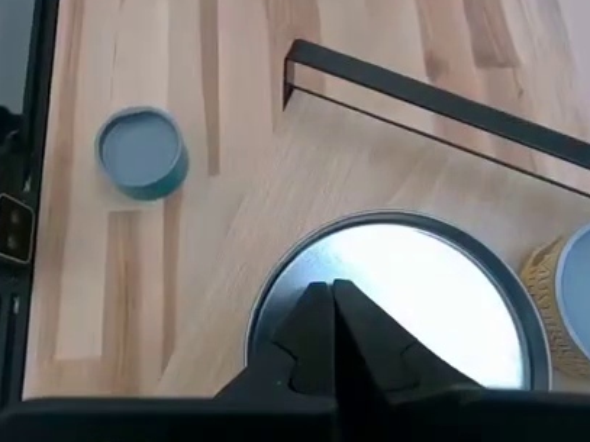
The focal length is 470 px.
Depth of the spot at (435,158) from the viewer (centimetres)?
about 22.3 cm
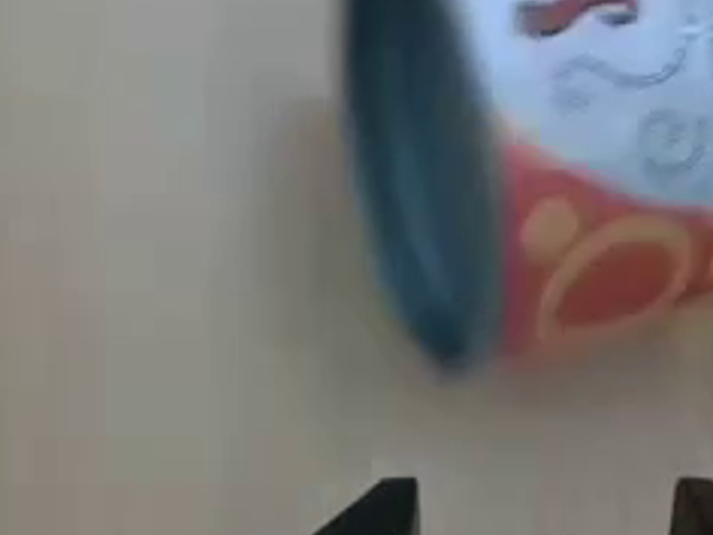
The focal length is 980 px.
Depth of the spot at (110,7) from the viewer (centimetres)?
about 32.7 cm
